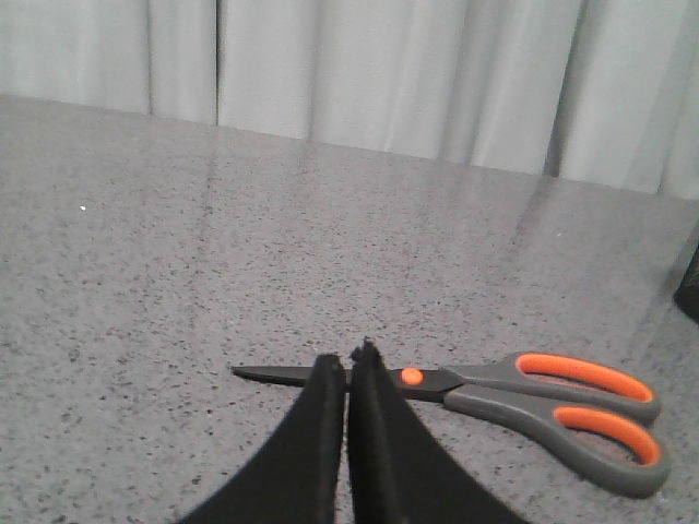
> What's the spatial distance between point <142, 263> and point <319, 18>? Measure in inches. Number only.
15.5
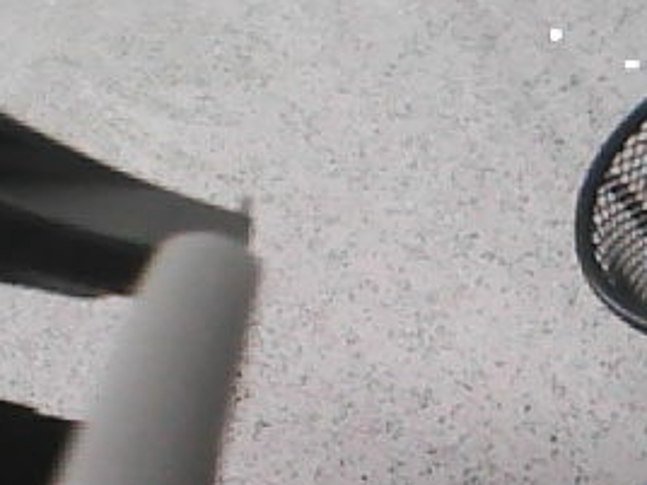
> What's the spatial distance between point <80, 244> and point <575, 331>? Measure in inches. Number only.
11.7
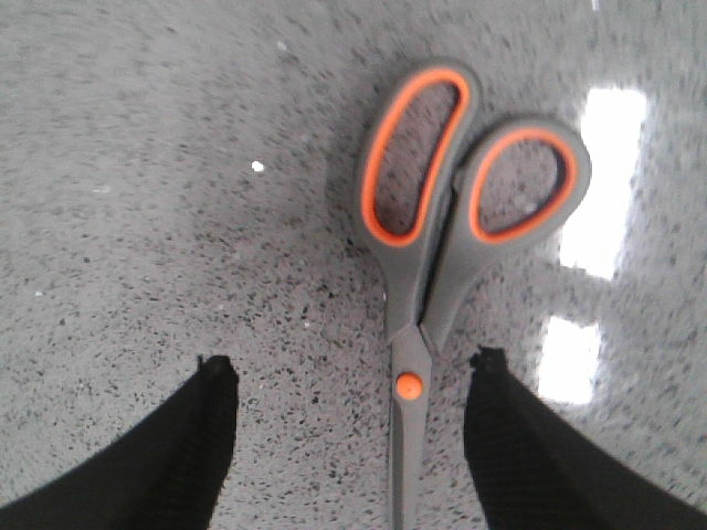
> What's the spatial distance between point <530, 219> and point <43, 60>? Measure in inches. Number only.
8.3
